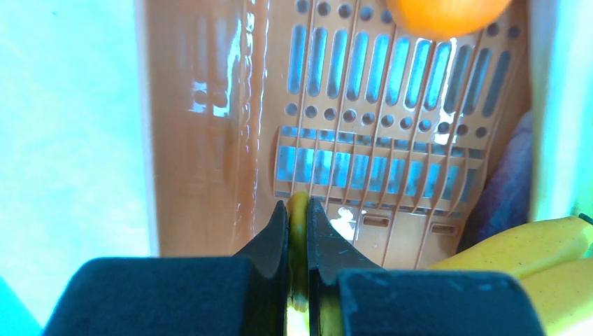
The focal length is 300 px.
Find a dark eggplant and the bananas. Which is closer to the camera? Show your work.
Dark eggplant: at (507, 189), depth ≈ 23.8 cm
Bananas: at (538, 241), depth ≈ 15.6 cm
Compare the depths: 15.6 < 23.8
Closer: bananas
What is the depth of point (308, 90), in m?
0.242
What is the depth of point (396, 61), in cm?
23.2
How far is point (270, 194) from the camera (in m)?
0.280
